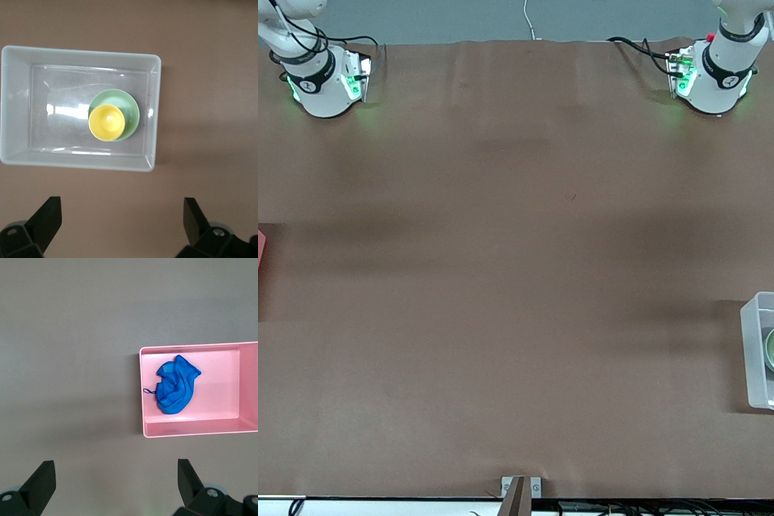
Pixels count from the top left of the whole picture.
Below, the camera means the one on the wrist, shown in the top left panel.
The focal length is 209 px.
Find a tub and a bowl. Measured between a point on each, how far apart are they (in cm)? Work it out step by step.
Tub: pixel (14, 107), depth ~ 46.2 cm
Bowl: pixel (129, 112), depth ~ 51.0 cm
Gap across the image ~ 25.6 cm
Depth gap = 51.0 - 46.2 = 4.8 cm
Total distance = sqrt(gap across the image**2 + depth gap**2) = sqrt(25.6**2 + 4.8**2) = 26.0 cm
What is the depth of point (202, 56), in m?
0.522
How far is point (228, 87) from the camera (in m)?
0.530
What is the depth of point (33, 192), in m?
0.535
